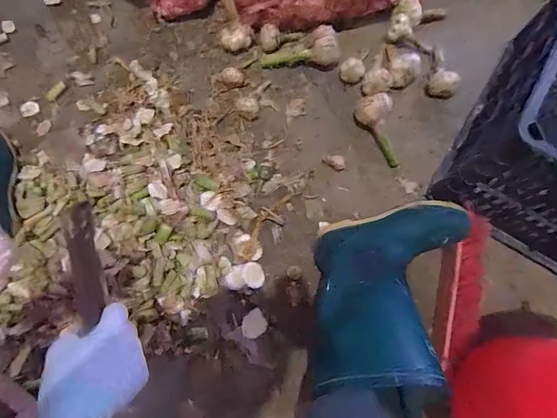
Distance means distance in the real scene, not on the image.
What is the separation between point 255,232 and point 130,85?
36.9cm

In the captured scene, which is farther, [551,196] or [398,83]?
[398,83]

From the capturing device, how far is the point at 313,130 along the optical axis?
0.62 m

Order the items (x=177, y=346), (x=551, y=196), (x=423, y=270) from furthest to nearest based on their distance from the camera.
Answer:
(x=423, y=270), (x=177, y=346), (x=551, y=196)

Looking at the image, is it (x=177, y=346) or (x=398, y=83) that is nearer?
(x=177, y=346)

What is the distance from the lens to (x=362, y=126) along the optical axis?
0.61 meters

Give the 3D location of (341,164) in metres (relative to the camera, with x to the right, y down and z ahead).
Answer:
(0.112, -0.080, 0.606)

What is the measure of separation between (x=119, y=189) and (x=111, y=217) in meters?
0.05

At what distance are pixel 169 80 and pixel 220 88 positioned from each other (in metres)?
0.10

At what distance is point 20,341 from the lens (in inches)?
19.64

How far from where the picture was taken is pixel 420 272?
1.898 ft

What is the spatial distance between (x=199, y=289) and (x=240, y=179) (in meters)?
0.20

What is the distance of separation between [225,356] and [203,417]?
9.5 cm

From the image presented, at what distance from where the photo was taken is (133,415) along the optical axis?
504 mm

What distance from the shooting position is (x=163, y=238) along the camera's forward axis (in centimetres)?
52.1

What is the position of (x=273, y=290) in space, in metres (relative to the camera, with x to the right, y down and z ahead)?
(-0.010, 0.135, 0.561)

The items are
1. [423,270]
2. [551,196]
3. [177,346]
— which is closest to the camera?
[551,196]

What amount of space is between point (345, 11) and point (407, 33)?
0.407 feet

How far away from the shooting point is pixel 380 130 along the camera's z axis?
59.2cm

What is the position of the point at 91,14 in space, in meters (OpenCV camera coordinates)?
(-0.382, -0.396, 0.674)

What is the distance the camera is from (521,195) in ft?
1.57

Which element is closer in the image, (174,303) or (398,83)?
(174,303)

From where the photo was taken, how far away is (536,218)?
50.2 cm
